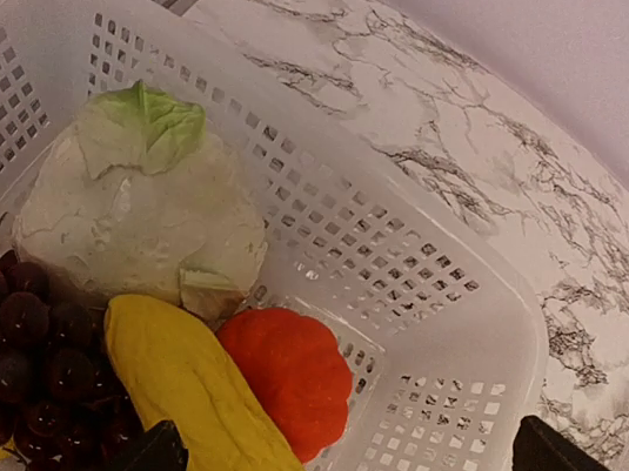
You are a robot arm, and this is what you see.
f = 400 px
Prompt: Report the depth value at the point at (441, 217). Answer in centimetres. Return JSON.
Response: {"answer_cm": 18.0}

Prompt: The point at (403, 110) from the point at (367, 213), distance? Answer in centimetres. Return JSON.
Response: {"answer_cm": 19.6}

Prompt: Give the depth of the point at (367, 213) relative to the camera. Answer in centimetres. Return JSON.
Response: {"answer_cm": 19.0}

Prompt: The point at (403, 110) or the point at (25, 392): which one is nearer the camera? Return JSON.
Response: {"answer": "point at (25, 392)"}

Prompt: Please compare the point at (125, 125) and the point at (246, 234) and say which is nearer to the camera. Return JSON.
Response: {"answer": "point at (125, 125)"}

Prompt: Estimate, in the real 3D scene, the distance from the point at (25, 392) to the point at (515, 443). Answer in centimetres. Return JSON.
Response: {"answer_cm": 16.5}

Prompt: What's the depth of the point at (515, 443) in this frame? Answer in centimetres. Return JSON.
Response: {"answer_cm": 8.7}

